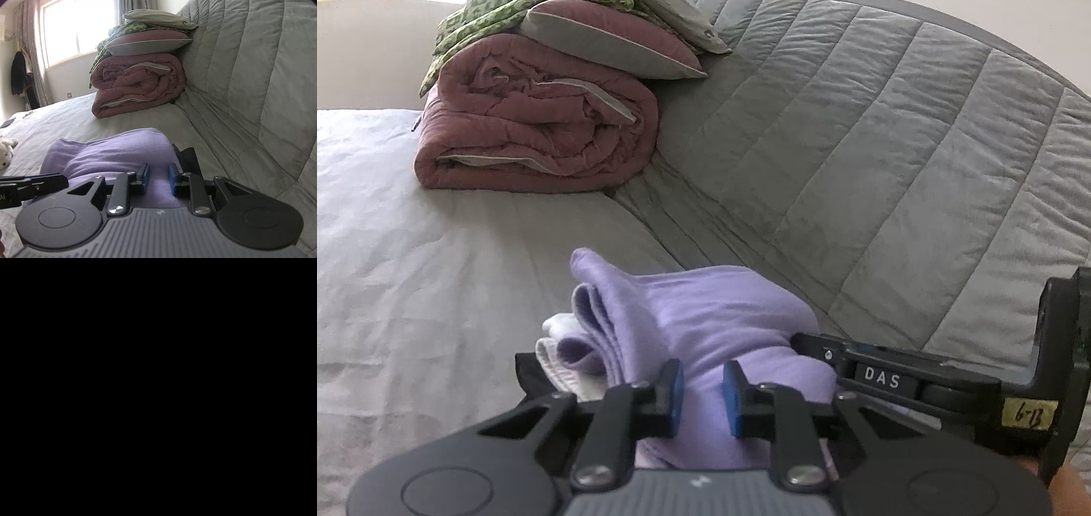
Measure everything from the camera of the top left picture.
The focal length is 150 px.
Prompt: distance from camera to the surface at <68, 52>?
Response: Approximately 75.6 inches

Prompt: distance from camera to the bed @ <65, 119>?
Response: Approximately 31.8 inches

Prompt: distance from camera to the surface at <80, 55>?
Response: Approximately 75.0 inches

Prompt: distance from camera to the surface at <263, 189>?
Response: Approximately 8.8 inches

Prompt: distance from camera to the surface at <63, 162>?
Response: Approximately 6.3 inches

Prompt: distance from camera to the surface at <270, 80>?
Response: Approximately 9.0 inches

